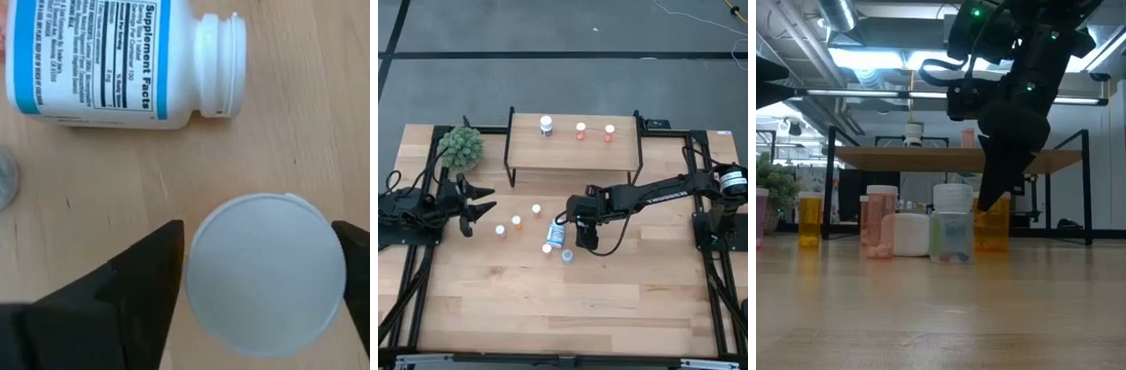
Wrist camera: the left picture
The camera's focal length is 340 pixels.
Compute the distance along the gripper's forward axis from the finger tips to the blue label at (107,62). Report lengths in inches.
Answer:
About 1.0 inches.
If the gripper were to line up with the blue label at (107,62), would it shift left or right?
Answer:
Should be left.
